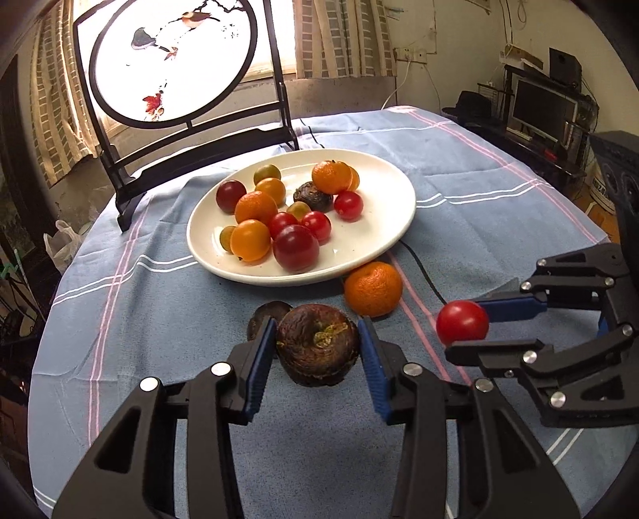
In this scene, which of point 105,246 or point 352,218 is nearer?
point 352,218

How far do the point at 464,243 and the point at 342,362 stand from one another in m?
0.199

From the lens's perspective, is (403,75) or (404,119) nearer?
(404,119)

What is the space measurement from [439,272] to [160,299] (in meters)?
0.273

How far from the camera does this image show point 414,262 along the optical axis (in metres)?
0.212

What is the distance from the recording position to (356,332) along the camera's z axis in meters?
0.112

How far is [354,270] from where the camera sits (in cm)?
18.4

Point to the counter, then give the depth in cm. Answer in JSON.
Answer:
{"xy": [160, 319], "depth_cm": 19.7}

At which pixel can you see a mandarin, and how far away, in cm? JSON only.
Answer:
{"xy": [374, 288], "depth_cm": 16.5}

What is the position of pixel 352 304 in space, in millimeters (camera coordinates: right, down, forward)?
(26, 30, 173)

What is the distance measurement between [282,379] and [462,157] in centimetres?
46.0

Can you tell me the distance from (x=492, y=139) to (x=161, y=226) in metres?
1.266

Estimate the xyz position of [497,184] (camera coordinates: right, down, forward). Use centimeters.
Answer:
(29.4, -12.7, 30.3)

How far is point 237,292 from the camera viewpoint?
0.212 meters

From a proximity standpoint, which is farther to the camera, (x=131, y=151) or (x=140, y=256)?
(x=131, y=151)

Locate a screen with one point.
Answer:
(172,60)

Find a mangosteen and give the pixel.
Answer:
[263, 314]

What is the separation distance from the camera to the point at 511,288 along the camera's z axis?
0.553 feet

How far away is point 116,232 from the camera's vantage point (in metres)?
0.329

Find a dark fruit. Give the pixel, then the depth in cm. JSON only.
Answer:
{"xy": [318, 343], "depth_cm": 10.6}

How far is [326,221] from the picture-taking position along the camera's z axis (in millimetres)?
227

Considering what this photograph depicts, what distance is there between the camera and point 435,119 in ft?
1.711
